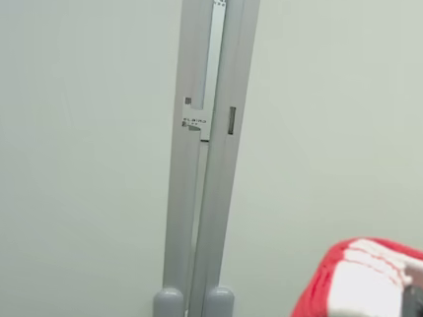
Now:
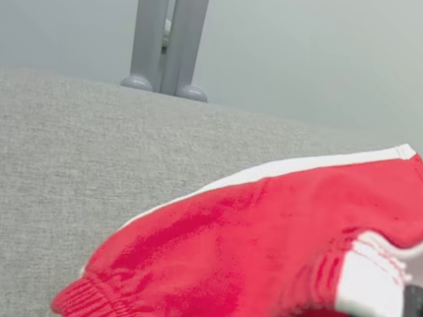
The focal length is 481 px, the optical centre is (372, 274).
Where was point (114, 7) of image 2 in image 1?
[144, 233]
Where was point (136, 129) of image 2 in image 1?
out of view
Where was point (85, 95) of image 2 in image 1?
out of view
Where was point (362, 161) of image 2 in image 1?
out of view
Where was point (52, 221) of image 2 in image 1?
out of view
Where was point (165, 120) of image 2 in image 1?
out of view
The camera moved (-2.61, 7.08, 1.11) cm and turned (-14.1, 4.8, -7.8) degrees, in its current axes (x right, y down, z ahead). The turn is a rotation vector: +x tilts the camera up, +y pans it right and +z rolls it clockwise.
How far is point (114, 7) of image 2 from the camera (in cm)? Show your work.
Same point in image 1: (144, 233)
Lens distortion: too large to triangulate
Estimated depth: about 55.6 cm
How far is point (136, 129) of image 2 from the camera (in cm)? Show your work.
Same point in image 1: out of view, so can't triangulate
Estimated depth: about 29.9 cm
